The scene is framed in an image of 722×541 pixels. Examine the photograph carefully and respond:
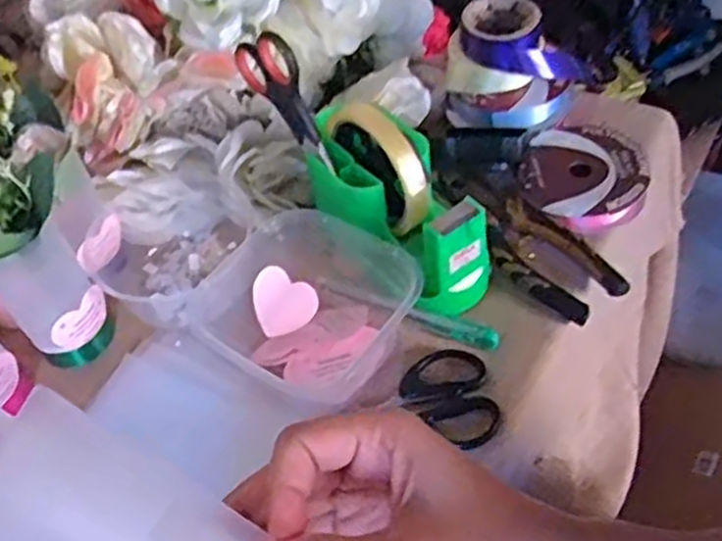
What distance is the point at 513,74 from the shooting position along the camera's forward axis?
57.6 centimetres

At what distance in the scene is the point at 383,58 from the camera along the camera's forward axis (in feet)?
2.146

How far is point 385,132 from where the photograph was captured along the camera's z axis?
467mm

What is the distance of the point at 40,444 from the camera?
205 millimetres

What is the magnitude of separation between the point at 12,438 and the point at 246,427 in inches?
10.39

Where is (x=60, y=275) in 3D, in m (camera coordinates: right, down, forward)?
(-0.192, 0.003, 0.478)

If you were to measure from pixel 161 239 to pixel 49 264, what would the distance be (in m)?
0.105

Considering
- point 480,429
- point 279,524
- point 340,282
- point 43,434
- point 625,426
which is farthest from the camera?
point 625,426

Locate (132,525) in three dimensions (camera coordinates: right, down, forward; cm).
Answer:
(-6.6, 7.4, 21.7)

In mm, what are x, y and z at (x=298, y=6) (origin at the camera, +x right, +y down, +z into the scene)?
(-49, -207, 588)

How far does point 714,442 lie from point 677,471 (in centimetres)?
6.0

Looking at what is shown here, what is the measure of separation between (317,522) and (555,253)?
28.9cm

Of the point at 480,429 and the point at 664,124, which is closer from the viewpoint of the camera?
the point at 480,429

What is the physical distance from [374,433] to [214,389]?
21.7cm

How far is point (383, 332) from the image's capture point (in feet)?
1.549

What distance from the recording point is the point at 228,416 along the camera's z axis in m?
0.465

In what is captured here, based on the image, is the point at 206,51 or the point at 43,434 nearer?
the point at 43,434

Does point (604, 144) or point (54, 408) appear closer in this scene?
point (54, 408)

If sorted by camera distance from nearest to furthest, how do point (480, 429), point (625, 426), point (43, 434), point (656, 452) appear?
point (43, 434) → point (480, 429) → point (625, 426) → point (656, 452)

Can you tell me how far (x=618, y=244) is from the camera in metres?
0.584

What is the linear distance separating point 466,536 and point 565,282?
27.1cm

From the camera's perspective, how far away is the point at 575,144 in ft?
1.873

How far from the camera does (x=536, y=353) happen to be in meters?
0.477
